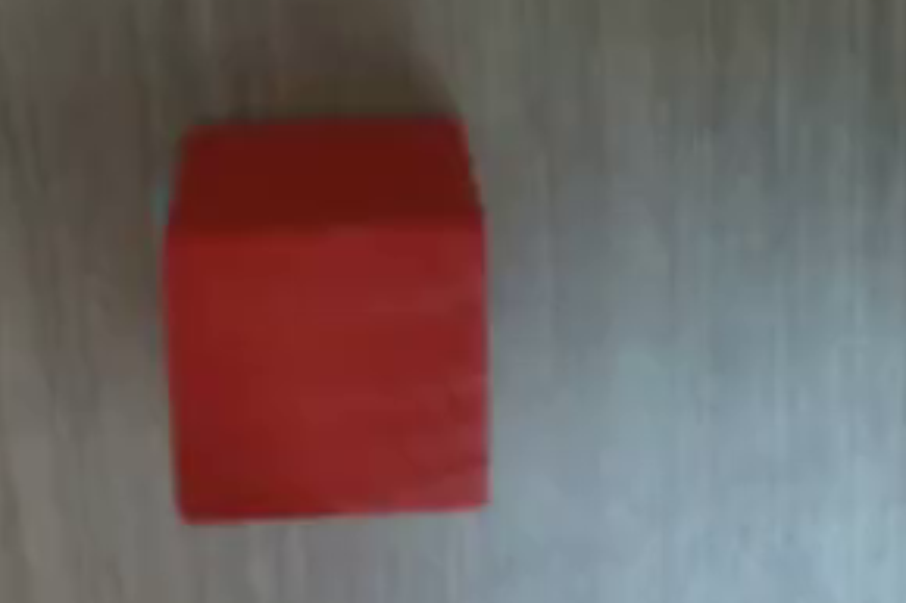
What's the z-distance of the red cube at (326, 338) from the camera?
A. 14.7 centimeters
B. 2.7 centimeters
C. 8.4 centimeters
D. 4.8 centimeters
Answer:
A
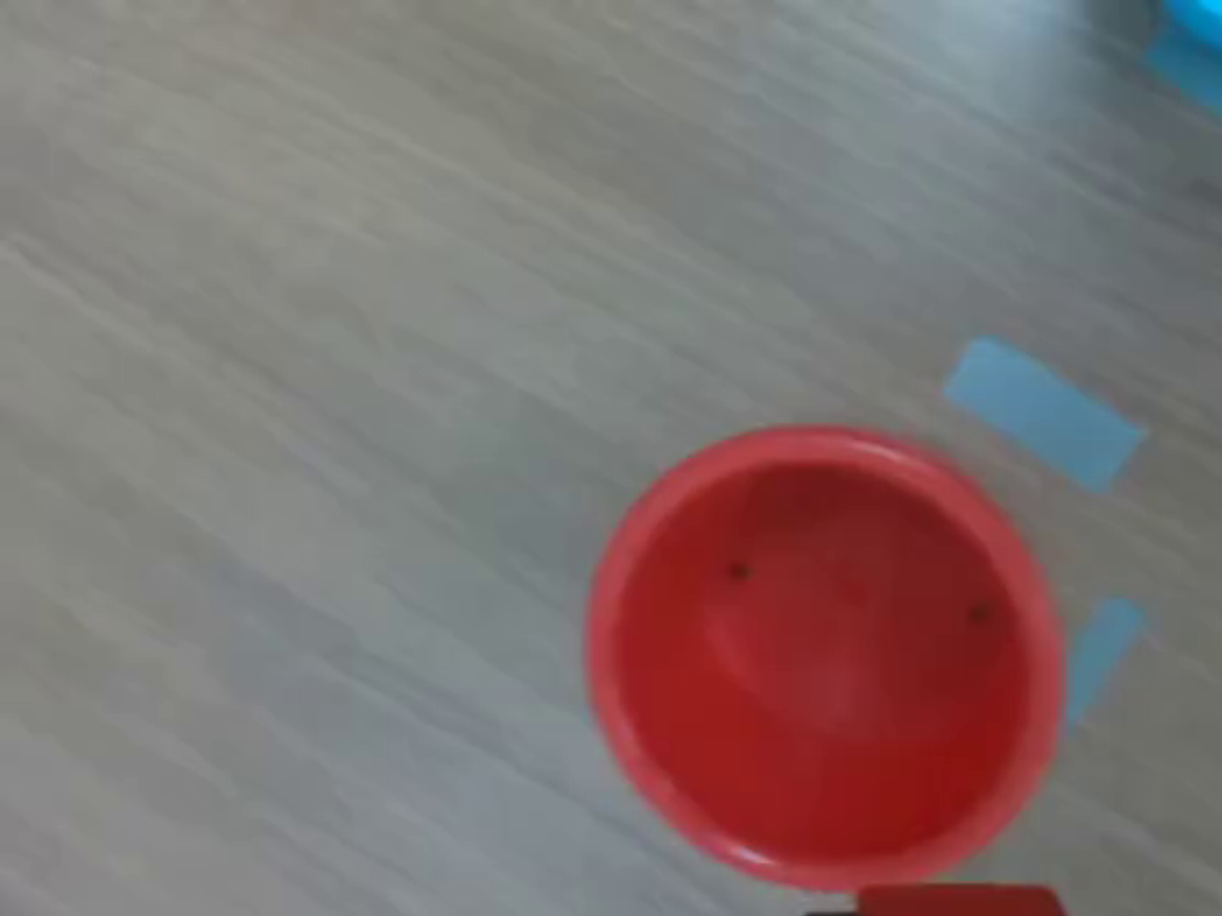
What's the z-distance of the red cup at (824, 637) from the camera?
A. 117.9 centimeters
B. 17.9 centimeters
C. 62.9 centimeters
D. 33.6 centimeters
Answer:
D
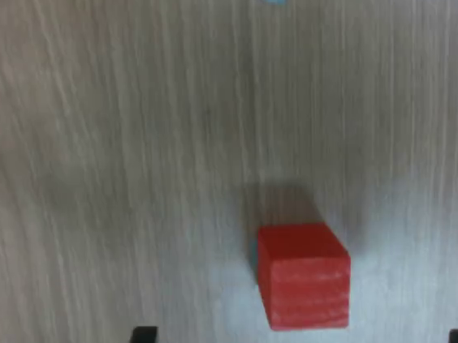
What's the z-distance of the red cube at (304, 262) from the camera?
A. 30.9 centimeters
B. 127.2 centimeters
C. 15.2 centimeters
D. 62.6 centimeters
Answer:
C
